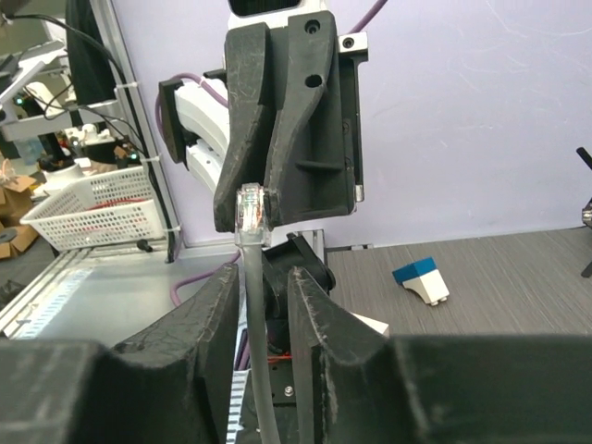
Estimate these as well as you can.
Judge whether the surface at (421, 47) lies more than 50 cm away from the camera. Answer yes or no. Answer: Yes
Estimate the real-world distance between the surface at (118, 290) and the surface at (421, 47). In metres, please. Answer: approx 0.651 m
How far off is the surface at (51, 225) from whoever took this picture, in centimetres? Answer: Estimated at 84.7 cm.
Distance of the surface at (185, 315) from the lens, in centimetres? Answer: Approximately 9.3 cm.
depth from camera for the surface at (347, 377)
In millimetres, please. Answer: Its depth is about 47 mm.
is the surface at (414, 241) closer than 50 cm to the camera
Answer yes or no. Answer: No
